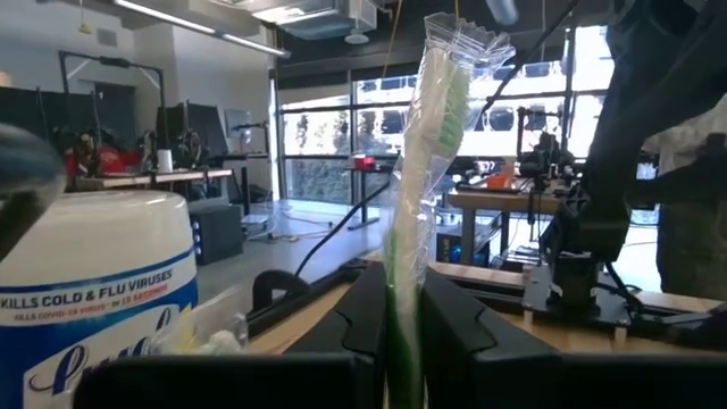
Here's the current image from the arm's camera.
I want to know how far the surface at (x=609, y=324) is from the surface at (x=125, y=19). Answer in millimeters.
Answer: 5348 mm
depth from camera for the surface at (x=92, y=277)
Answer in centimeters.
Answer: 17.3 cm
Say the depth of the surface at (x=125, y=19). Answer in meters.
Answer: 4.180 m
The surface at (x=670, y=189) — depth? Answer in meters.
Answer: 0.158 m
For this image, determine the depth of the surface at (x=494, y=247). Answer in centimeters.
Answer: 289.9 cm
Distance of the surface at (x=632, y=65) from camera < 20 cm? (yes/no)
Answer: no
